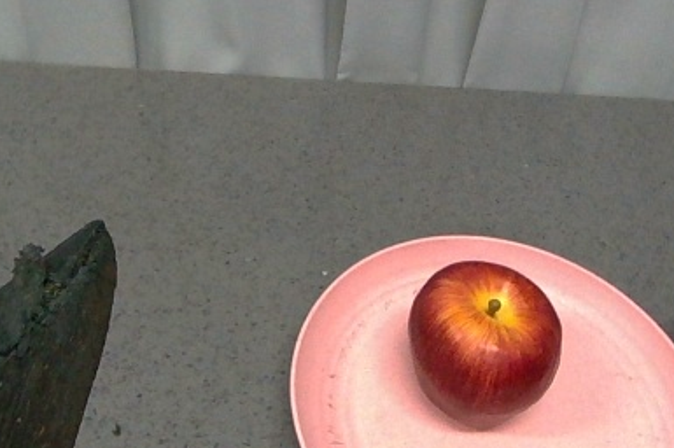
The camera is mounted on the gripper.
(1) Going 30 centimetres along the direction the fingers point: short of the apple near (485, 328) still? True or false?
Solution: false
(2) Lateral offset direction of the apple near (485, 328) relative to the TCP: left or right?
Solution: right
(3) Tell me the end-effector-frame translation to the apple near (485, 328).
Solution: right: 6.7 centimetres, then down: 20.1 centimetres, then forward: 17.5 centimetres
